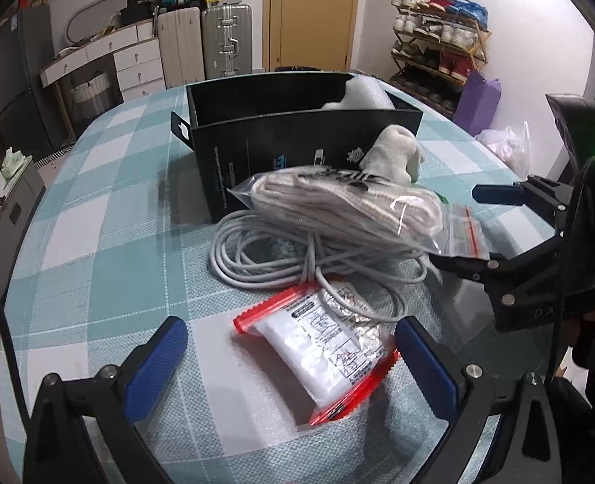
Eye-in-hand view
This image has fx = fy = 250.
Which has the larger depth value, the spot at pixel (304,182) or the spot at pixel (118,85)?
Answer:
As for the spot at pixel (304,182) and the spot at pixel (118,85), the farther away is the spot at pixel (118,85).
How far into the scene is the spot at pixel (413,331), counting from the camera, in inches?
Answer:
Along the camera's viewing axis, the spot at pixel (413,331) is 3.6 inches out.
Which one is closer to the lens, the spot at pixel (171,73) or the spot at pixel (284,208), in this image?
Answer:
Of the spot at pixel (171,73) and the spot at pixel (284,208), the camera is closer to the spot at pixel (284,208).
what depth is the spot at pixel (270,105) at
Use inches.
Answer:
Looking through the camera, the spot at pixel (270,105) is about 8.9 inches away.
